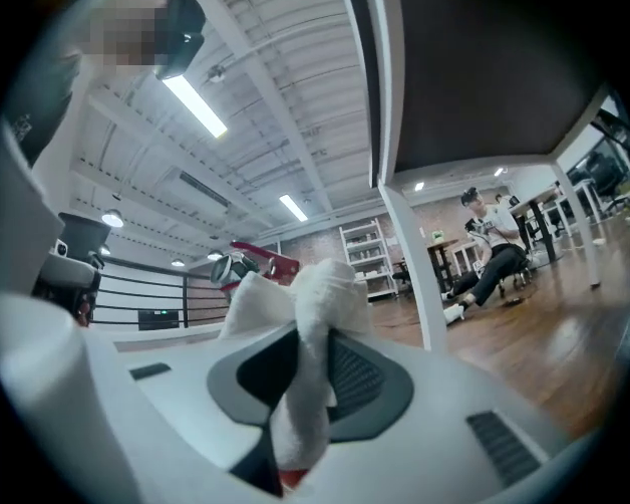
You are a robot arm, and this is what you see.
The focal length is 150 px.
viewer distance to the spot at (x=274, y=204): 3.98 m
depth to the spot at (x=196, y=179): 2.41 m
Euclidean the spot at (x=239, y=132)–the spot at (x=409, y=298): 3.99 m
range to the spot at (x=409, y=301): 2.07 m
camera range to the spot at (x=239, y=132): 1.88 m
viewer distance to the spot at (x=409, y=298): 2.32 m
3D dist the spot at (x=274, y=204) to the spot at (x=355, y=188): 2.27 m
